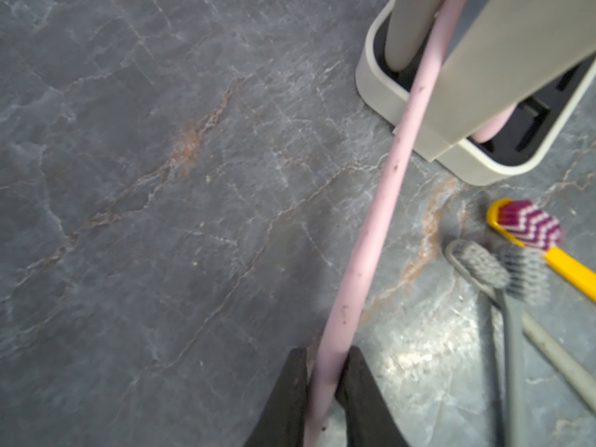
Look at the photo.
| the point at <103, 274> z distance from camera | 11.4 centimeters. |
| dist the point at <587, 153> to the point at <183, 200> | 18.3 centimeters. |
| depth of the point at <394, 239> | 10.7 centimeters. |
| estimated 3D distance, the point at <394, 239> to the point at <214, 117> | 9.4 centimeters. |
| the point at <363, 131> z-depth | 10.9 centimeters. |
